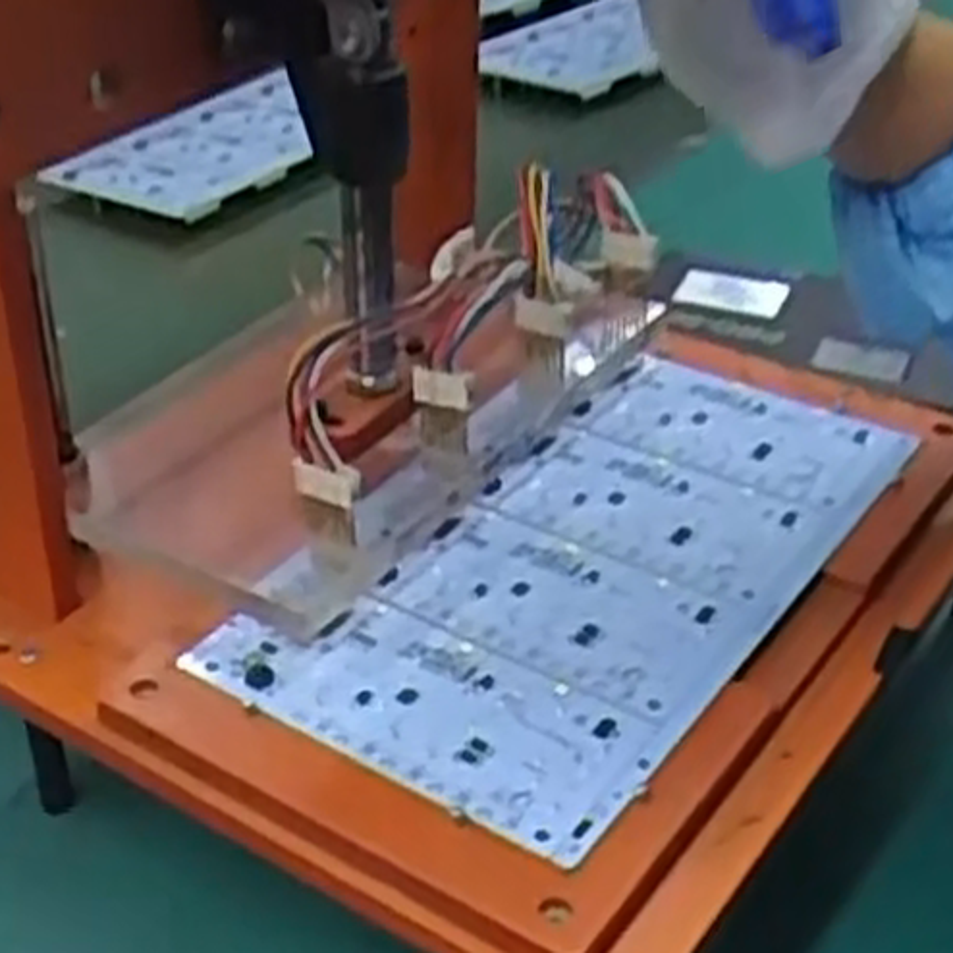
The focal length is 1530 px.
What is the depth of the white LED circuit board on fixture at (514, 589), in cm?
45.5
